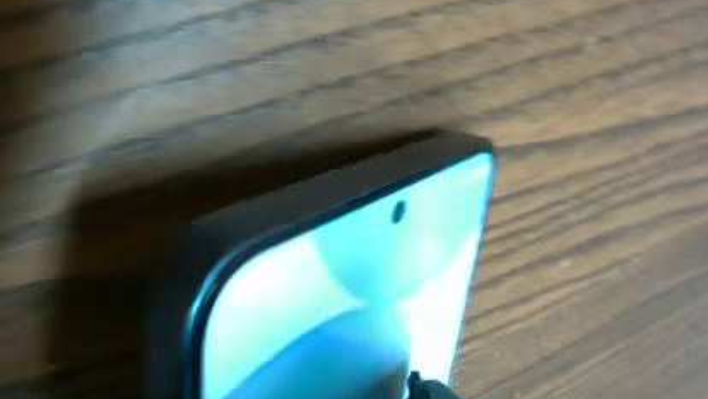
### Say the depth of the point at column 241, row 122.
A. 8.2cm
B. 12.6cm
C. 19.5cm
A. 8.2cm

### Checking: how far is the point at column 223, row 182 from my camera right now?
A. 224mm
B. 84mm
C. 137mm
B. 84mm

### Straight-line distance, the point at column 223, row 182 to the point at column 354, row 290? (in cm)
2.6cm

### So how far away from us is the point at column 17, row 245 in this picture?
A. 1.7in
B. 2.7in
B. 2.7in

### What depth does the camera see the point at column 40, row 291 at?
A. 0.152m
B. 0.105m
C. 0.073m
C. 0.073m

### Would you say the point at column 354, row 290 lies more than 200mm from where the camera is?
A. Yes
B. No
B. No

